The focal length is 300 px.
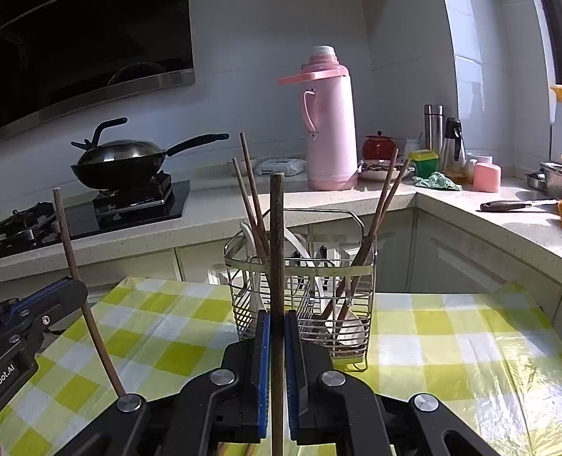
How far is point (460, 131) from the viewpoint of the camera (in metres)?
0.666

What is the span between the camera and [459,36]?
655 mm

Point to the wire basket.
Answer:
(303, 281)

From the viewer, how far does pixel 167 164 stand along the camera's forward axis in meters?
1.085

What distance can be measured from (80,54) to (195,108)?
49.9cm

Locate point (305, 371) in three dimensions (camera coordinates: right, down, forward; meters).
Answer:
(0.008, 0.043, 0.083)

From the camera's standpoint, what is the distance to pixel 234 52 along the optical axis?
998 mm

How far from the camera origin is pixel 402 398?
26.4 cm

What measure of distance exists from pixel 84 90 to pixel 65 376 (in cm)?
93.5

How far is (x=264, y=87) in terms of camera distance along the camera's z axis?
1.074m

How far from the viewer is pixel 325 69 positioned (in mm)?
607

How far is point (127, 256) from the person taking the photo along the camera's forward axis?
57.3 cm

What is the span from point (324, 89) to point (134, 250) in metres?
0.550

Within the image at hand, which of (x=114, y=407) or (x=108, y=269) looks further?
(x=108, y=269)

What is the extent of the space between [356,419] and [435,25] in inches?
41.53

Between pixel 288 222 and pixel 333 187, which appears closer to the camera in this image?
pixel 288 222

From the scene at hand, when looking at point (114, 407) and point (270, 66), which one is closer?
point (114, 407)

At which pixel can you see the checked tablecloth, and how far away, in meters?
[442,363], 0.299 meters

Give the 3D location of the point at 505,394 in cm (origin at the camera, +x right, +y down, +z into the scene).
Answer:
(26.1, 18.5, 22.7)
